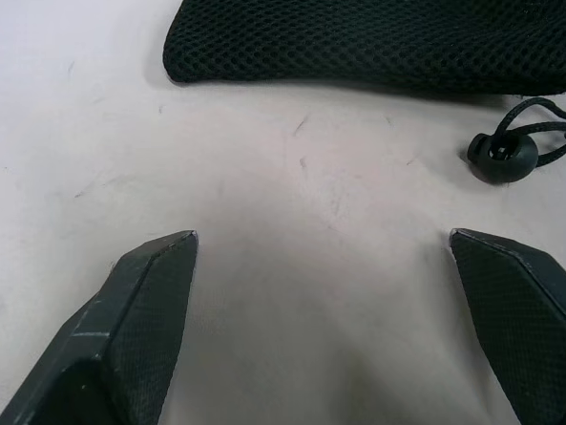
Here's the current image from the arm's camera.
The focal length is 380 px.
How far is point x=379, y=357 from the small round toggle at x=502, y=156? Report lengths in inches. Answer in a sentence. I get 2.7 in.
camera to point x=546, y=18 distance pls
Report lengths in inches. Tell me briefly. 4.8 in from the camera.
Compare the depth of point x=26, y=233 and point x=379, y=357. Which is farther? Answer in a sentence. Point x=26, y=233 is the farther one.
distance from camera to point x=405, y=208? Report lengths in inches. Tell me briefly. About 4.4 in.
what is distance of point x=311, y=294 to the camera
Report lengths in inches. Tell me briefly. Somewhere near 3.9 in.
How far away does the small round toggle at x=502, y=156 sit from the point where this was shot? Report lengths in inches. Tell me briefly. Roughly 4.2 in.
